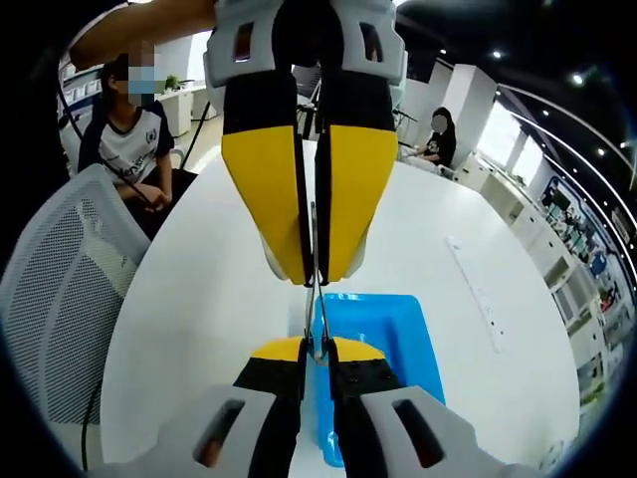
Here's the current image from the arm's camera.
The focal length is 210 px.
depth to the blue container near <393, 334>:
236 mm.
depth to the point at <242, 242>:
296 mm.
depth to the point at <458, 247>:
423 mm.
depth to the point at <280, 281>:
264 mm.
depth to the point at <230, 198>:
363 mm.
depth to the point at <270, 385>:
61 mm.
